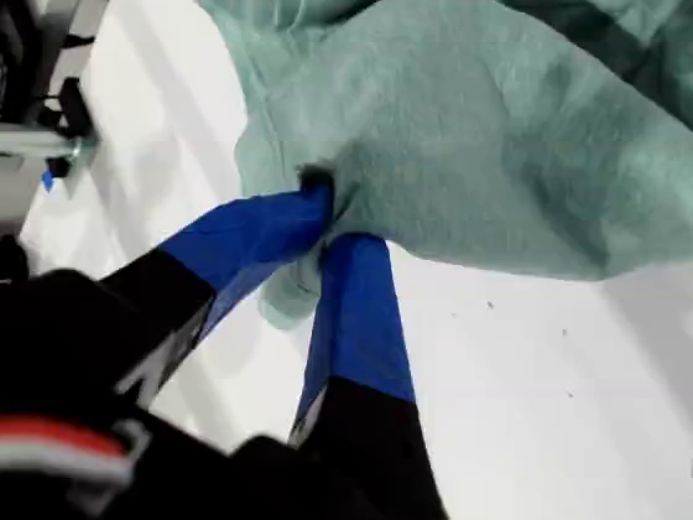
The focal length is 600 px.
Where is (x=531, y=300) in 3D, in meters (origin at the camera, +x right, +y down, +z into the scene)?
(0.091, 0.020, 0.301)

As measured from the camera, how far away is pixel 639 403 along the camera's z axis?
0.269 metres

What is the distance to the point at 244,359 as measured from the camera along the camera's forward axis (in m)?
0.487

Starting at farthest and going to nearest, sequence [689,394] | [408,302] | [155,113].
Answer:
[155,113], [408,302], [689,394]

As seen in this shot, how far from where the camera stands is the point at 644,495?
27.3 centimetres

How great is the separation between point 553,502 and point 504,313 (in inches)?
3.72

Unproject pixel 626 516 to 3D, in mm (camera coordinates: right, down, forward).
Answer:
(126, 116, 279)

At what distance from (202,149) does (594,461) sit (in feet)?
1.221

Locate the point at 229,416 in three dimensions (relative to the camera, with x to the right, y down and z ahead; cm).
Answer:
(-9.9, 13.2, 51.1)

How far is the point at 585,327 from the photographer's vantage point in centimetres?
28.3

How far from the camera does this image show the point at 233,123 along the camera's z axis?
0.471m

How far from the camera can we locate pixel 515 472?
31.6 cm

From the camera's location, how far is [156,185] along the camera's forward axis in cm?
56.9

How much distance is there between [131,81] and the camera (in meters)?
0.585

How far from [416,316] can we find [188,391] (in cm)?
28.8

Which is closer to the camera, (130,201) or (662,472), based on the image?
(662,472)

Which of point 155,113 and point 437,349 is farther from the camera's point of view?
point 155,113

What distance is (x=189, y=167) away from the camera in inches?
20.63

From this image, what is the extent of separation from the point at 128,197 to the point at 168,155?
0.309ft

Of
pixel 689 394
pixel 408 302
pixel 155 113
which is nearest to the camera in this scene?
pixel 689 394

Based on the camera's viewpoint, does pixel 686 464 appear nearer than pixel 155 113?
Yes

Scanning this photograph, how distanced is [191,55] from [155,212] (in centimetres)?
15.3
